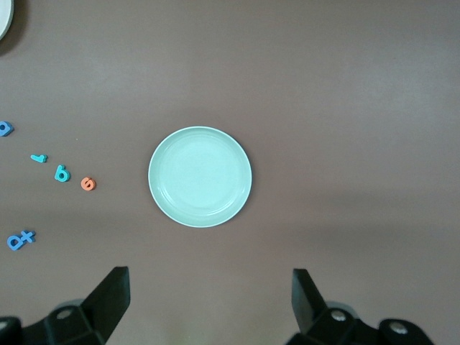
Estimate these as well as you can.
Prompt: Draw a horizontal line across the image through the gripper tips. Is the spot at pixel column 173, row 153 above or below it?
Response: above

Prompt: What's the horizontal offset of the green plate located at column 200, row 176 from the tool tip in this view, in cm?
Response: 4.8 left

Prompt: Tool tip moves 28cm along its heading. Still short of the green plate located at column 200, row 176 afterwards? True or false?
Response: true

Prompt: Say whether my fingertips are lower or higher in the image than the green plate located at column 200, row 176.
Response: lower

